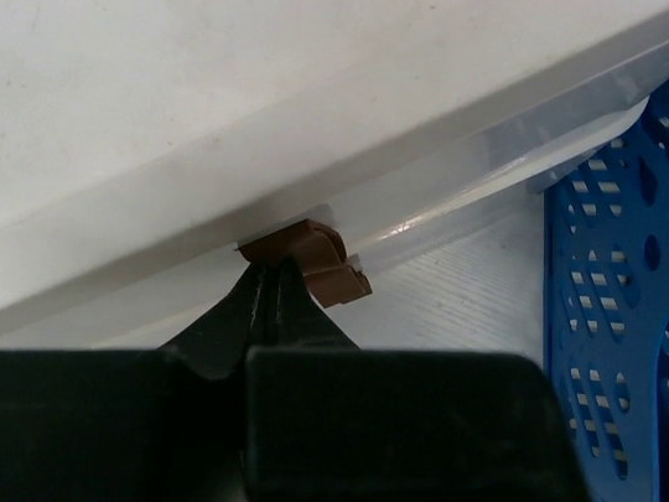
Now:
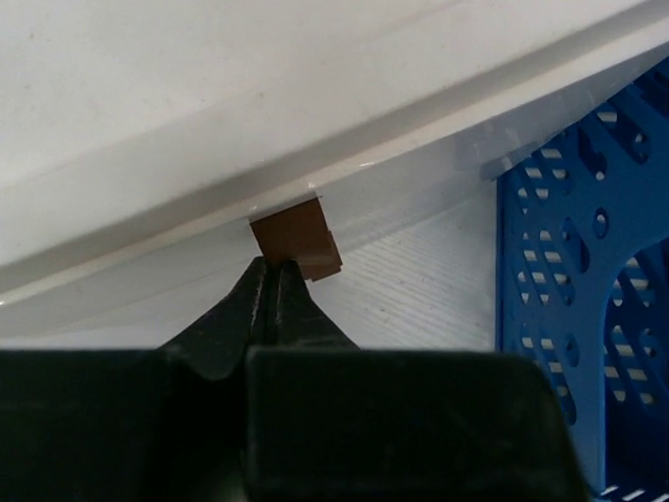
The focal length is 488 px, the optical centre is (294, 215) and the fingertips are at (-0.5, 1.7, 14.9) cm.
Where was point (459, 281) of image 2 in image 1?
[502, 305]
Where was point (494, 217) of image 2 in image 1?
[542, 235]
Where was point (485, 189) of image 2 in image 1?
[531, 203]
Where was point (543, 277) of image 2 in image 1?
[589, 301]
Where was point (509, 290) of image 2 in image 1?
[558, 316]
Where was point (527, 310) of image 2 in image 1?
[575, 338]
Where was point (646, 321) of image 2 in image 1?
out of view
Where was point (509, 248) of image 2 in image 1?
[557, 270]
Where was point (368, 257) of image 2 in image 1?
[403, 278]
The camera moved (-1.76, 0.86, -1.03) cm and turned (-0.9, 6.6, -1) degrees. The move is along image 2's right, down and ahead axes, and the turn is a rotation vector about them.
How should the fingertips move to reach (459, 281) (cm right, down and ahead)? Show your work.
Same point in image 1: (502, 305)
Lens distortion: small
With the camera's turn undone = (502, 305) rotated by (0.9, -6.6, 1) degrees = (437, 297)
Shift in x = 437 - 459 = -22 px
Pixels from centre = 437 - 294 = 143 px
Depth = (focal length * move right - pixels from centre * move ahead) / shift = (488 * (-1.76) - 143 * (-1.03)) / (-22) = (-858.88 - (-147.29)) / (-22) = -711.59 / (-22) = 32.3 cm
Right of the camera = (x - centre x) * depth / focal length = (459 - 294) * 32.3 / 488 = 10.9 cm
Down from the camera = (y - centre y) * depth / focal length = (281 - 215) * 32.3 / 488 = 4.4 cm
Offset = (right, down, depth) - fingertips = (10.9, 4.4, 32.3) - (-0.5, 1.7, 14.9) = (11.4, 2.7, 17.4) cm
Between the fingers? no
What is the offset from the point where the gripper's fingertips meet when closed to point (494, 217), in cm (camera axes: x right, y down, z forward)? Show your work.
Same point in image 1: (542, 235)
Lens distortion: small
With the camera's turn undone = (542, 235) rotated by (0.9, -6.6, 1) degrees = (474, 230)
Shift in x = 474 - 494 = -20 px
Pixels from centre = 474 - 294 = 180 px
Depth = (focal length * move right - pixels from centre * move ahead) / shift = (488 * (-1.76) - 180 * (-1.03)) / (-20) = (-858.88 - (-185.4)) / (-20) = -673.48 / (-20) = 33.7 cm
Right of the camera: about 14.0 cm
Down from the camera: about 0.1 cm
Offset = (right, down, depth) - fingertips = (14.0, 0.1, 33.7) - (-0.5, 1.7, 14.9) = (14.5, -1.6, 18.8) cm
Between the fingers? no
